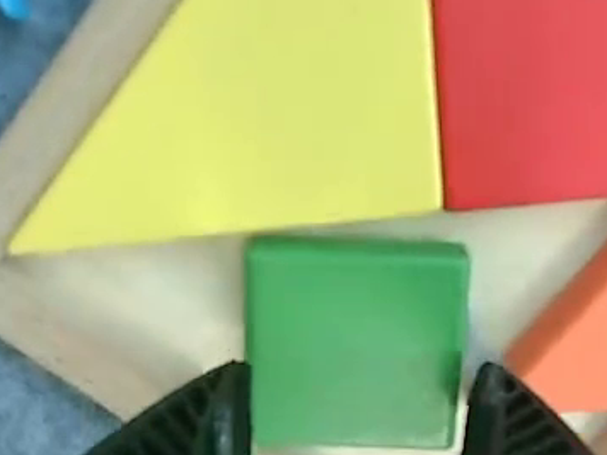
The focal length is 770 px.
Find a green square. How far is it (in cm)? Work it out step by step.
Pixel: (357, 341)
Edge pixels: (246, 343), (466, 343)
Apparent size = 466 - 246 = 220 px
Real size ≈ 3.6 cm
Depth = focal length × real size / apparent size = 770 × 3.6 / 220 = 12.6 cm
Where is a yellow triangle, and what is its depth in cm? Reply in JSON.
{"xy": [287, 89], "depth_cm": 11.2}
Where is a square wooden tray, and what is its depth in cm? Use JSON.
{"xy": [62, 331], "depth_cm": 12.6}
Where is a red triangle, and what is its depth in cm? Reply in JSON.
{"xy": [590, 19], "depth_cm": 10.9}
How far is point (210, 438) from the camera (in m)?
0.107
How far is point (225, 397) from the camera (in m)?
0.111
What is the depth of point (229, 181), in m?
0.116
